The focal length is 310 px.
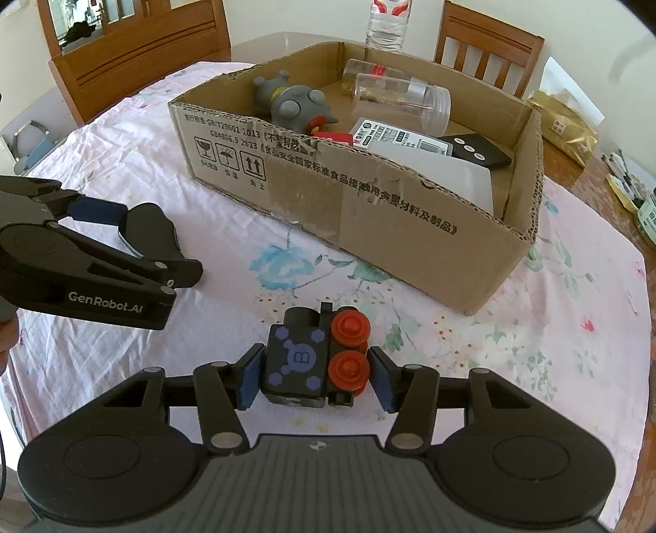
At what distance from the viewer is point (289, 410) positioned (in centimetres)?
14.9

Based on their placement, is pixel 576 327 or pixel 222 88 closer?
pixel 576 327

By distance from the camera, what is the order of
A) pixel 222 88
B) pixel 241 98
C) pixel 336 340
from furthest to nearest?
pixel 241 98, pixel 222 88, pixel 336 340

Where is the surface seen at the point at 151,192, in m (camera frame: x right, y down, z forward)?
(-0.147, -0.078, 0.231)

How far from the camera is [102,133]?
295 mm

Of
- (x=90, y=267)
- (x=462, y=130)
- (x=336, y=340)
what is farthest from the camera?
(x=462, y=130)

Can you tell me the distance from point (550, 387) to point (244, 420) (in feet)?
0.631

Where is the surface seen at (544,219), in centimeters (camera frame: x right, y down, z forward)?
(21.7, -6.0, 23.1)

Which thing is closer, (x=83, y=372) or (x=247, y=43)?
(x=83, y=372)

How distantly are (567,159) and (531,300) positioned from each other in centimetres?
31.7

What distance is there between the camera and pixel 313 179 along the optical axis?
0.161 m

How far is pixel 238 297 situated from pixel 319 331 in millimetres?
72

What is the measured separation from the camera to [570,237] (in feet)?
0.731

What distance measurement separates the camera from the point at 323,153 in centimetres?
14.3

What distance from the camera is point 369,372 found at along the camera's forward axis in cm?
12.3

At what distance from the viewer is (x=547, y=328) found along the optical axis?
0.173 m

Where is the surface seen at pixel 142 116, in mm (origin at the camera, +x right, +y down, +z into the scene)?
(-233, -217, 309)

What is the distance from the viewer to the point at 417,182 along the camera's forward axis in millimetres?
125

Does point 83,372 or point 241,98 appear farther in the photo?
point 241,98

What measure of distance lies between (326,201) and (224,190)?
0.323 feet

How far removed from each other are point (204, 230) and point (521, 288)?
0.238 metres

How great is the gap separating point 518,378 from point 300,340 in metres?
0.141

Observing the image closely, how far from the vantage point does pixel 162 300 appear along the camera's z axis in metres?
0.116
